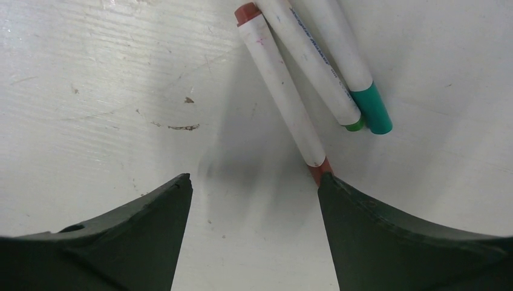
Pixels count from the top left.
<question>If someone accidentally deleted half the image and the teal-capped marker at x=336, y=23 survived, which half went, left or right?</question>
<answer>left</answer>
<question>To protect a centred gripper from the teal-capped marker at x=336, y=23, on which side should a bumper pad go, right or left?</question>
<answer>right</answer>
